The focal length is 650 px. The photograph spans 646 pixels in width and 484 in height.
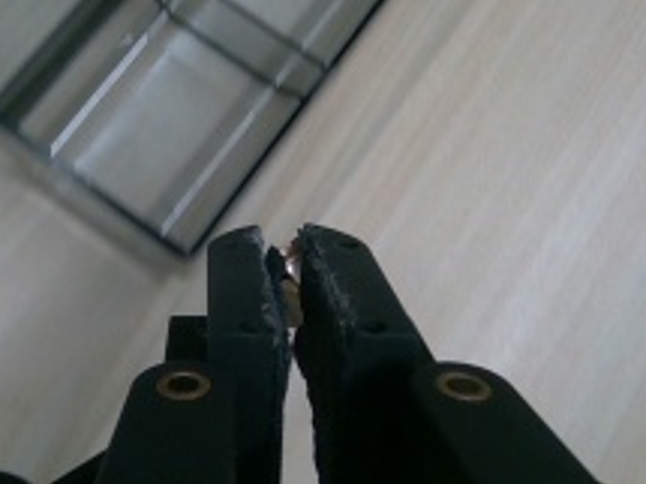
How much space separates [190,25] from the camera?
0.605 ft

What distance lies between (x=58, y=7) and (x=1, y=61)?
0.023 metres

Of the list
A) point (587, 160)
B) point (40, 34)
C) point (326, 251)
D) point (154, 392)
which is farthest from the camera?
point (587, 160)

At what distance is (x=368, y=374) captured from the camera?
0.256ft

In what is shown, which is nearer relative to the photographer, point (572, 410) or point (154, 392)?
point (154, 392)

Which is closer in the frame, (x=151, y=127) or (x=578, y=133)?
(x=151, y=127)

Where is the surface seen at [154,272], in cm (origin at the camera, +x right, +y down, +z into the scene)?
(-4.5, 0.8, 16.9)

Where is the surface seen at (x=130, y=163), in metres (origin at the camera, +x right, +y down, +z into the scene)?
(-0.053, -0.021, 0.173)

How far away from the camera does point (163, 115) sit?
17.8 cm

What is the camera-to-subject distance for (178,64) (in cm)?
18.1

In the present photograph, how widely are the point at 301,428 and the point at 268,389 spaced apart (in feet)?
0.311

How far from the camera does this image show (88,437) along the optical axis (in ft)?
0.514

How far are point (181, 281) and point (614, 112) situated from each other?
5.42 inches

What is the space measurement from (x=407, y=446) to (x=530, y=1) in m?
0.173

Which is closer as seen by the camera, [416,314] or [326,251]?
[326,251]

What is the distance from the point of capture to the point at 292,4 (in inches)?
7.57

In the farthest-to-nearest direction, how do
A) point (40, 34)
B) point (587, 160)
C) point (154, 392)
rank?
point (587, 160), point (40, 34), point (154, 392)

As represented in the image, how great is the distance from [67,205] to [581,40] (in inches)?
6.32

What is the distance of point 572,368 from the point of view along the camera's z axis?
0.617 ft

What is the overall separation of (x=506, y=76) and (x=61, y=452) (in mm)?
163

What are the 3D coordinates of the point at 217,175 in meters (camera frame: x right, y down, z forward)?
(-0.029, -0.018, 0.178)

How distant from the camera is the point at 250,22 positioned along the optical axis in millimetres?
188

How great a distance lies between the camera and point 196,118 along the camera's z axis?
0.589ft
